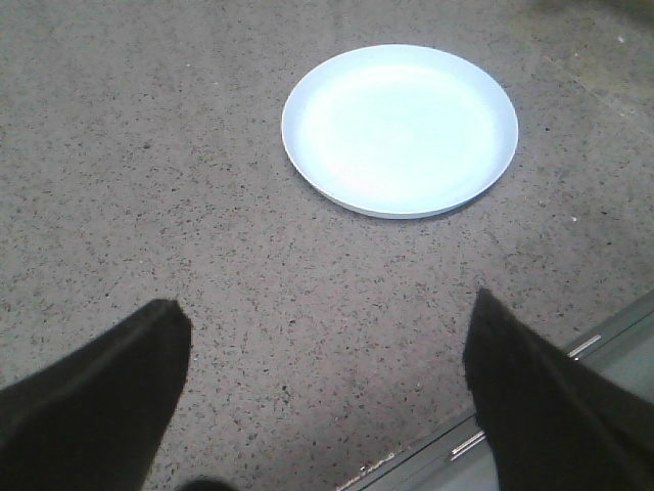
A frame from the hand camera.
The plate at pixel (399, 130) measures 18cm across.
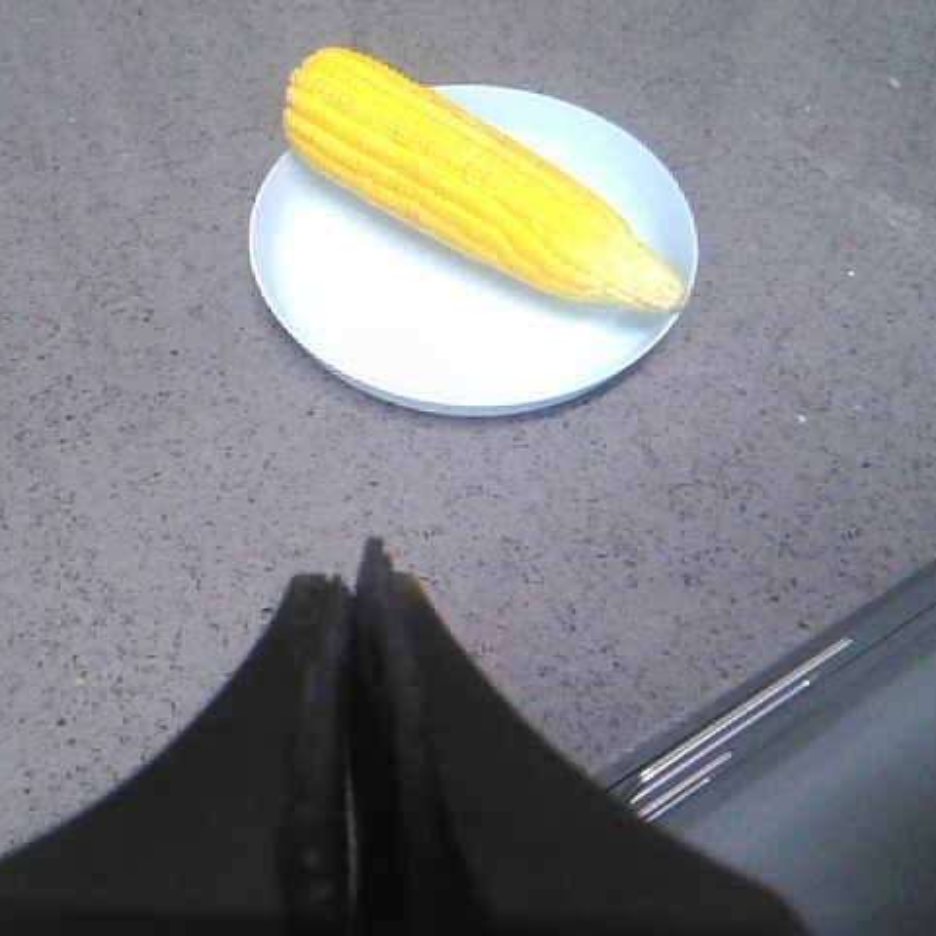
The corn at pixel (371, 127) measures 5cm across.
